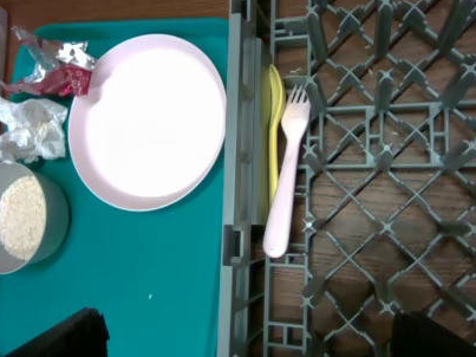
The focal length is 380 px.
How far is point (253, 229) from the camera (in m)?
0.33
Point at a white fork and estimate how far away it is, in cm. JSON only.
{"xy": [294, 121], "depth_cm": 33.6}
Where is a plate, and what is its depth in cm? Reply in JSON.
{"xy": [148, 118], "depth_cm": 41.4}
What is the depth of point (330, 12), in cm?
36.4
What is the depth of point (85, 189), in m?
0.43
